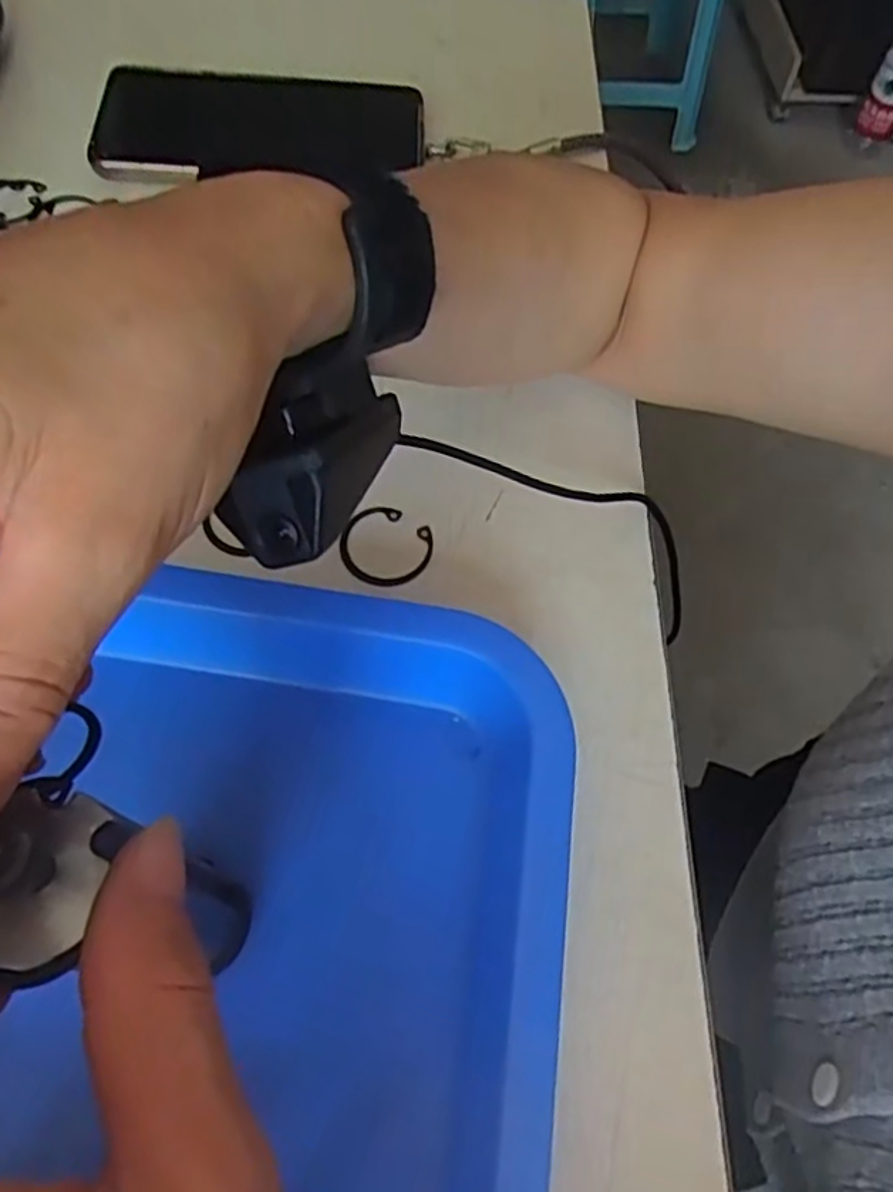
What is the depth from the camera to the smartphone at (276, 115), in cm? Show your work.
Edges: (94, 121), (423, 121)
Physical size across the line of sight ≈ 16.6 cm
Size in the image = 423 - 94 = 329 px
Focal length ≈ 820 px
Depth = focal length · physical size / size in the image = 820 · 16.6 / 329 = 41.4 cm
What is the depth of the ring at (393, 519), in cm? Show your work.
Edges: (338, 547), (434, 547)
Physical size across the line of sight ≈ 3.8 cm
Size in the image = 434 - 338 = 96 px
Depth = focal length · physical size / size in the image = 820 · 3.8 / 96 = 32.5 cm
